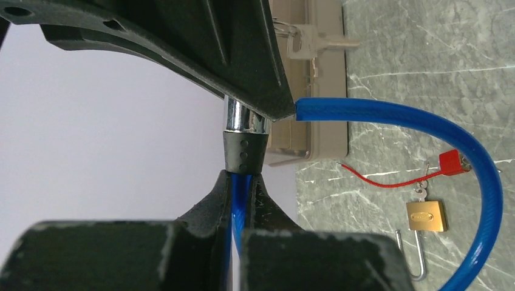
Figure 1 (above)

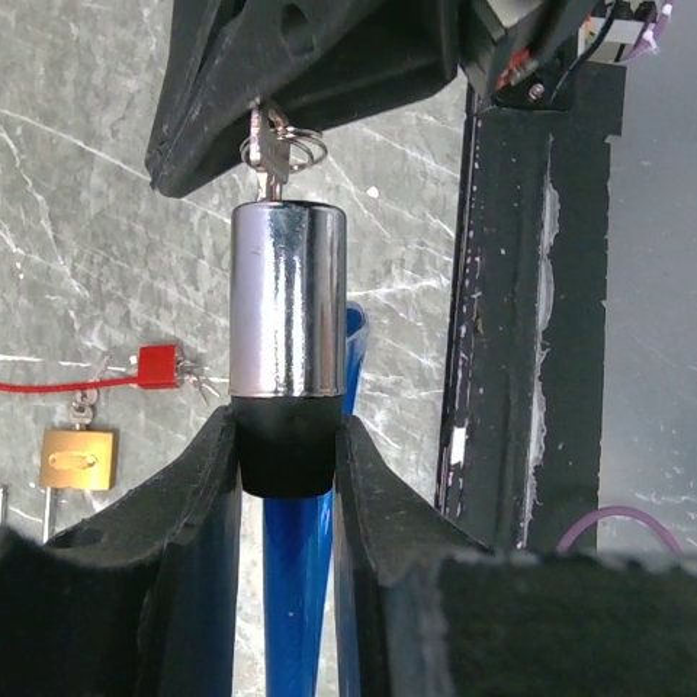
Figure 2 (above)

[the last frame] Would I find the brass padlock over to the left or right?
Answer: left
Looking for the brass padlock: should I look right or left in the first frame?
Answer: right
